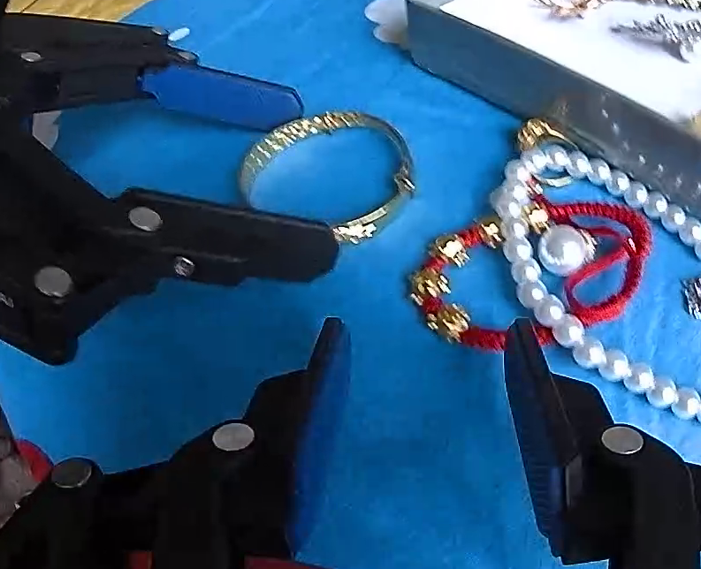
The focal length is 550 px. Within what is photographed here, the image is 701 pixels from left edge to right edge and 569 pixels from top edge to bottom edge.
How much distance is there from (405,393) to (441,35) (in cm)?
13.1

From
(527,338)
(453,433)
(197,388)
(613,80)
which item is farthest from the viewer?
(613,80)

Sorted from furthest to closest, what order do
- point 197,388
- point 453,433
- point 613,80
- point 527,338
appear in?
point 613,80
point 197,388
point 453,433
point 527,338

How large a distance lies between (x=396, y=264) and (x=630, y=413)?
0.258ft

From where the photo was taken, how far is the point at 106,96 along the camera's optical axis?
0.553ft

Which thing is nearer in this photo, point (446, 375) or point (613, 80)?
point (446, 375)

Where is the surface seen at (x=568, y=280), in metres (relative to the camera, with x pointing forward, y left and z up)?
(0.142, -0.060, 0.000)

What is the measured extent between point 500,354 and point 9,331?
0.12 meters

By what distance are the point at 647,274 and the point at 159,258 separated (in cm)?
13.0

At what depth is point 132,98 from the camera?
176mm

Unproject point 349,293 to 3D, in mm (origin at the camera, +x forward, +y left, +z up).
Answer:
(159, 0, -3)

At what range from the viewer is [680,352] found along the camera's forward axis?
12.6 cm

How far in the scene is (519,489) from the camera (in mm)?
118

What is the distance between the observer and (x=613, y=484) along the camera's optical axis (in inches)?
2.78

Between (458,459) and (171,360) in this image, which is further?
(171,360)

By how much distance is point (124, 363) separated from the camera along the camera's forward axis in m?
0.16

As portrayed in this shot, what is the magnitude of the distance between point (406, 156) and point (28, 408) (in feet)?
0.51

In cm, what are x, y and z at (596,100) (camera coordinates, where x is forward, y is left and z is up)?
(14.8, -7.5, 5.5)

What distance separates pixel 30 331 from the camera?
99mm

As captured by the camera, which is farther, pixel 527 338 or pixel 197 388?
pixel 197 388

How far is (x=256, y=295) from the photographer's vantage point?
0.540ft

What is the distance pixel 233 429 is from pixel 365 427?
6.1cm

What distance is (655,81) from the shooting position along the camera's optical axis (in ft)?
0.59
